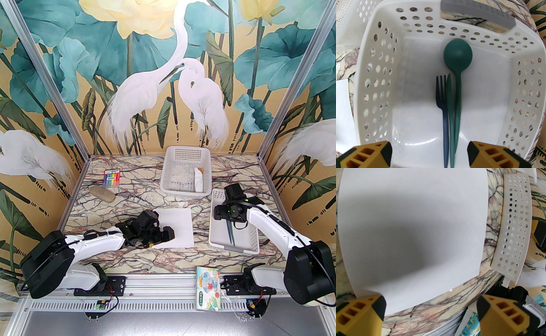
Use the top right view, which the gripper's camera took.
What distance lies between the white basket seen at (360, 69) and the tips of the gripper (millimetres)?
89 mm
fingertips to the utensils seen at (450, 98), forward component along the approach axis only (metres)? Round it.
0.07 m
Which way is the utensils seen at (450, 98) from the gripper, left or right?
Right
